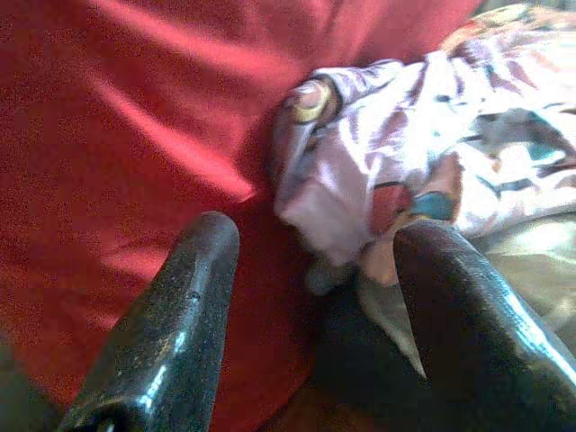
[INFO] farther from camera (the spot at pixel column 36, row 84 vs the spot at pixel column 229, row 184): The spot at pixel column 229, row 184.
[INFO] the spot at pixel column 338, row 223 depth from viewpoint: 38.2 centimetres.
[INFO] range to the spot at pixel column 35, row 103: 17.2 centimetres.
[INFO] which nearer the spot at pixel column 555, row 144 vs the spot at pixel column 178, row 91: The spot at pixel column 178, row 91.
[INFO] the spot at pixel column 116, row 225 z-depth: 25.9 centimetres.
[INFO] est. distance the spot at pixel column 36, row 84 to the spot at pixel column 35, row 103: 1.1 centimetres.
